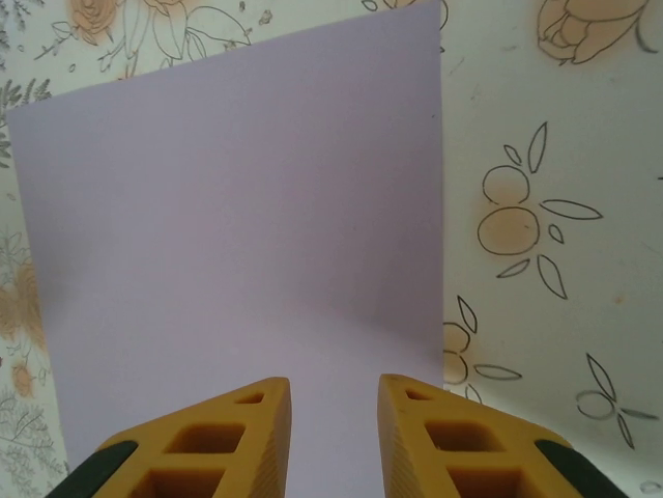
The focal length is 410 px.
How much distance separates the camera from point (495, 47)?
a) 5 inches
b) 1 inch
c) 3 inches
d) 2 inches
c
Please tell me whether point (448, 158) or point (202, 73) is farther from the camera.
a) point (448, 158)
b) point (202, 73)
b
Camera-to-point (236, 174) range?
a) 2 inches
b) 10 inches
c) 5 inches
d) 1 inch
c
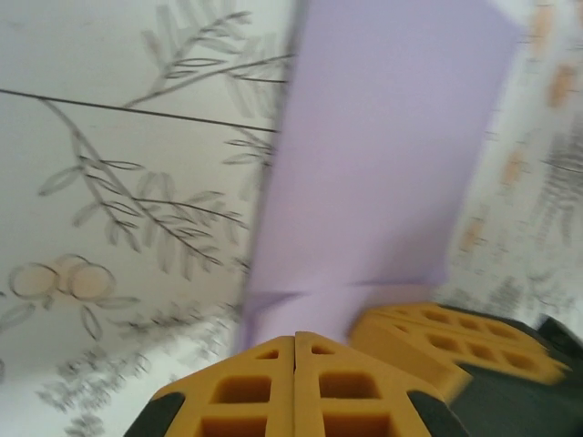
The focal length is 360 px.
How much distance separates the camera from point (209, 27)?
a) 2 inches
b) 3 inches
b
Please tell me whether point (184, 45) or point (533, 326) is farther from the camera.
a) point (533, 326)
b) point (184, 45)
a
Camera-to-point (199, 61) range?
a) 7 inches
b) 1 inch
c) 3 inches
c
